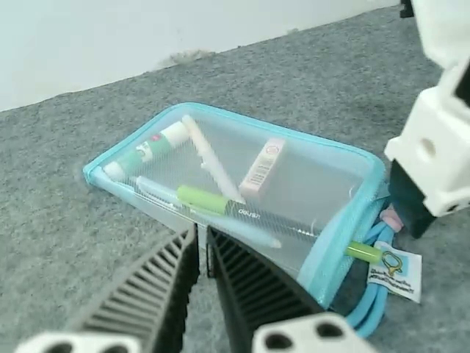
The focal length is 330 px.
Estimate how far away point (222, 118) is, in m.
0.332
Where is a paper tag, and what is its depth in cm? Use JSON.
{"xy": [393, 268], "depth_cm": 20.6}
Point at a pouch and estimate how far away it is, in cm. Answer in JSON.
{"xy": [323, 184], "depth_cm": 26.2}
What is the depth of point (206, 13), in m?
0.416
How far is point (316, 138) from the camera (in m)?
0.289
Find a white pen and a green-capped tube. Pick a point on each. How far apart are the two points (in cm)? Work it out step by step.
White pen: at (209, 157), depth ≈ 30.2 cm
Green-capped tube: at (150, 151), depth ≈ 31.4 cm
Offset in the image plane ≈ 5.7 cm
Depth offset = 31.4 - 30.2 = 1.2 cm
Total distance = sqrt(offset in the image plane^2 + depth offset^2) = sqrt(5.7^2 + 1.2^2) = 5.8 cm
